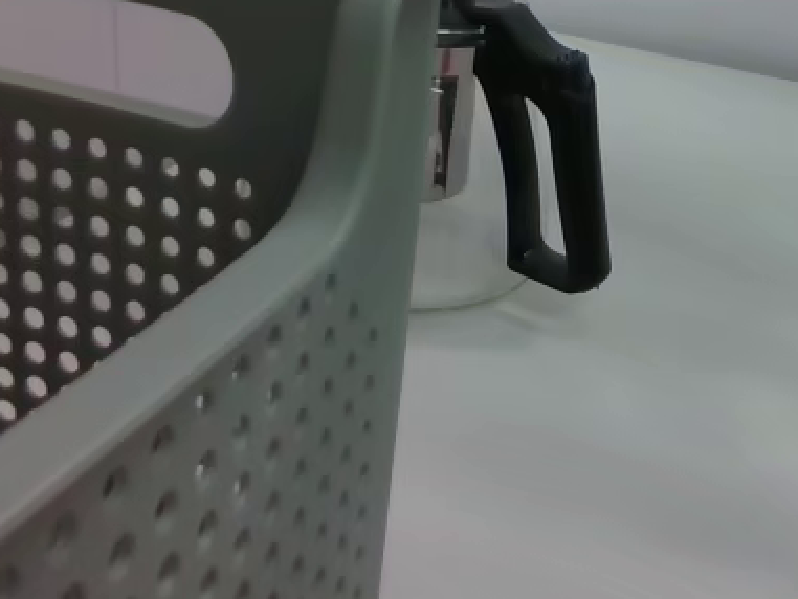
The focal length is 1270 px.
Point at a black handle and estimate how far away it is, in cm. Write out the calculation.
Location: (520, 68)
Opposite edges: (515, 3), (576, 291)
Span in the image = √((576 − 515)² + (291 − 3)²) = 294 px
Physical span ≈ 10.8 cm
Distance from the camera = focal length × physical span / span in the image = 1270 × 10.8 / 294 = 46.7 cm
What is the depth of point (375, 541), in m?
0.270
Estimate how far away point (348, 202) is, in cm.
19.2
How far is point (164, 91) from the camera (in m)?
0.588
